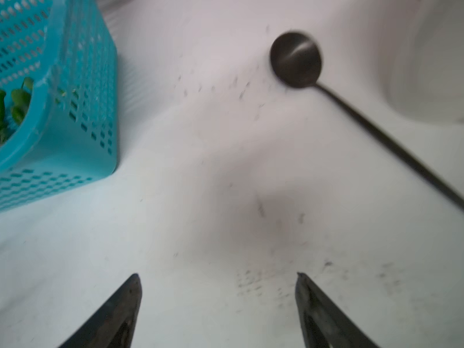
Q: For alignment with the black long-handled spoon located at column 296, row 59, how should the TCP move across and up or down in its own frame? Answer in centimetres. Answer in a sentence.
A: The sideways and vertical offset from the gripper's axis to the black long-handled spoon located at column 296, row 59 is 7.5cm to the right and 9.5cm up.
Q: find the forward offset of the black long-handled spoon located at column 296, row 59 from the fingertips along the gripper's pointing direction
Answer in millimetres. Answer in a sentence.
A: Along where the gripper points, the separation between its tips and the black long-handled spoon located at column 296, row 59 is 155mm.
